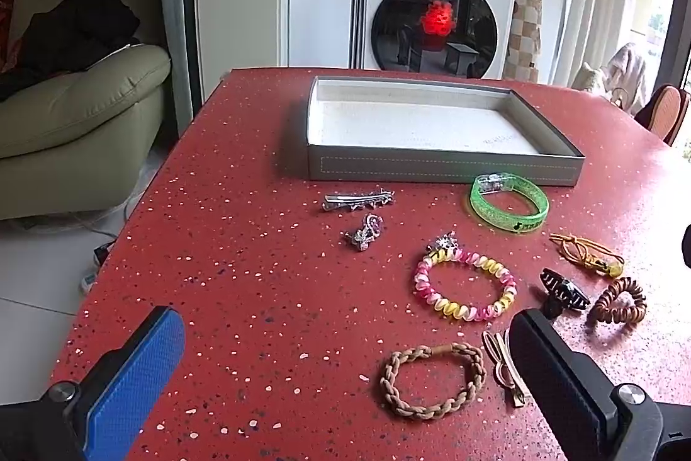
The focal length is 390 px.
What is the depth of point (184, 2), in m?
1.013
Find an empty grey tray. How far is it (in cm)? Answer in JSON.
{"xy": [442, 162], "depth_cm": 34.8}
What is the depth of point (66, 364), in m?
0.178
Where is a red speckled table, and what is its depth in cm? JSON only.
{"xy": [247, 334], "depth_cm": 21.8}
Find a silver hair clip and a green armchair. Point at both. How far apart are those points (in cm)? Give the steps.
Silver hair clip: at (358, 199), depth ≈ 32.2 cm
Green armchair: at (45, 120), depth ≈ 80.0 cm
Difference in the image plane ≈ 83.9 cm
Depth difference = 80.0 − 32.2 = 47.8 cm
Total distance = √(difference in the image plane² + depth difference²) = √(83.9² + 47.8²) = 96.6 cm
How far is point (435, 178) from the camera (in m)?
0.359
